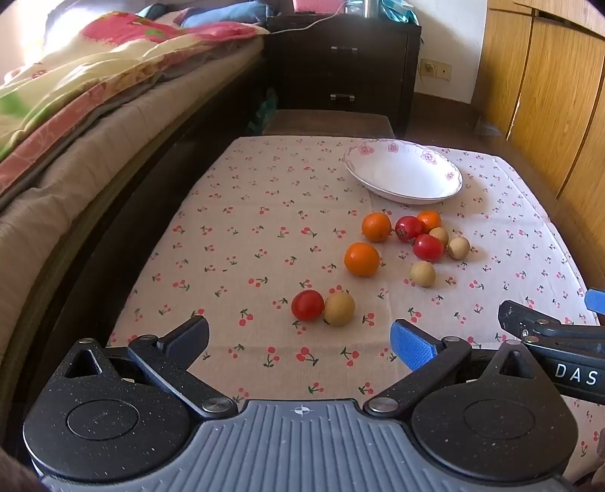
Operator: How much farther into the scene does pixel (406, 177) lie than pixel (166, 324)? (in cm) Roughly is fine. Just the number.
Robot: 17
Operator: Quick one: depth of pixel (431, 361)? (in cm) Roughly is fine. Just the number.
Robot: 8
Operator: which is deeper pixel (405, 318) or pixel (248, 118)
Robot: pixel (248, 118)
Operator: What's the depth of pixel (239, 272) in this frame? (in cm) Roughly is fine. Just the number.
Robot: 29
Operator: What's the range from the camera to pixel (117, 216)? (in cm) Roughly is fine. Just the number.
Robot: 28
